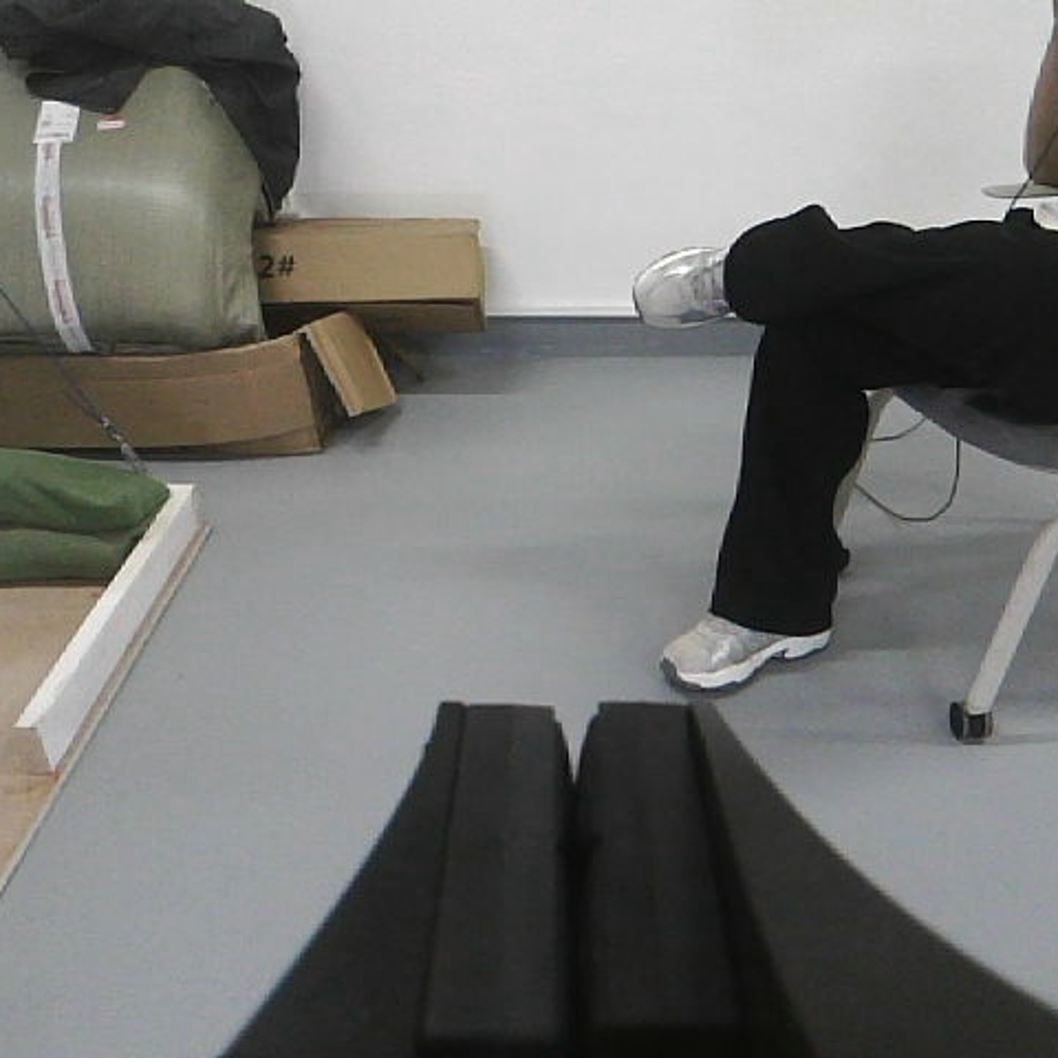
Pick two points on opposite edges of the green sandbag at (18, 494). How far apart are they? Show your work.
Real size ≈ 12.3 cm
Opposite edges: (18, 526), (20, 451)
Apparent size = √((20 − 18)² + (526 − 451)²) = 75 px
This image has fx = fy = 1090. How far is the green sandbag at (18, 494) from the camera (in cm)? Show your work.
Distance = focal length × real size ÷ apparent size = 1090 × 12.3 ÷ 75 = 178.8 cm
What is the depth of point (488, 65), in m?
2.42
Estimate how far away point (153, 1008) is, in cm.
112.1
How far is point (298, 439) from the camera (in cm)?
224.9
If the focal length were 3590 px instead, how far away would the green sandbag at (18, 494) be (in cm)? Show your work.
Distance = focal length × real size ÷ apparent size = 3590 × 12.3 ÷ 75 = 588.8 cm
